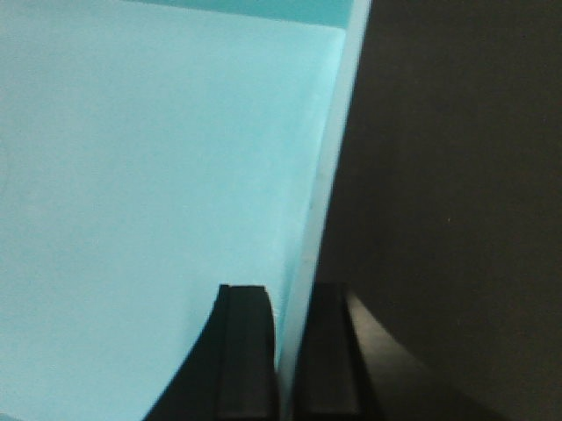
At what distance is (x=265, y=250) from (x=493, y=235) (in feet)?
1.078

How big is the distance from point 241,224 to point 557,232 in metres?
0.342

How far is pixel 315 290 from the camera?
0.108 meters

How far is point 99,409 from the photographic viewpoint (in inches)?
7.99

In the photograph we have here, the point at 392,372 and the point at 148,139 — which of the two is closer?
the point at 392,372

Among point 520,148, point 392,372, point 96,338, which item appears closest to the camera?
point 392,372

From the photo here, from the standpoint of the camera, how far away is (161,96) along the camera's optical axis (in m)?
0.221

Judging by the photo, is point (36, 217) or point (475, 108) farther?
point (475, 108)

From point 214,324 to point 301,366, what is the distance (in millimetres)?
22

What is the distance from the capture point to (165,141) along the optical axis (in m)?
0.217

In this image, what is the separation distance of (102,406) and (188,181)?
111mm

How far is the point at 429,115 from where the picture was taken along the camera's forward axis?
52.1 centimetres

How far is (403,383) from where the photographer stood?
0.073 m

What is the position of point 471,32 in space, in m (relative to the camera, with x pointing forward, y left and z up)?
(0.560, -0.246, 0.211)

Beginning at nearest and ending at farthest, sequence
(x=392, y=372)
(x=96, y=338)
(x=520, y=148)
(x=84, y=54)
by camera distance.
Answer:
(x=392, y=372), (x=96, y=338), (x=84, y=54), (x=520, y=148)

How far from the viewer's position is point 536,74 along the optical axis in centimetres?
52.6

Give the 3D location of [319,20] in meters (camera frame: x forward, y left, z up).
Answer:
(0.218, -0.020, 0.089)

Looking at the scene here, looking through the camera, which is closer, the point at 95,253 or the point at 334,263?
the point at 95,253

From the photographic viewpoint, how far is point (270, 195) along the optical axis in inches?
8.42

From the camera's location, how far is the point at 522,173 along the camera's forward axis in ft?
1.559

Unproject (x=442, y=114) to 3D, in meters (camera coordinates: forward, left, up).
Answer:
(0.520, -0.194, 0.099)

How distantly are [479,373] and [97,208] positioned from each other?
36.5 centimetres

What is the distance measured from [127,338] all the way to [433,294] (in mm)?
321
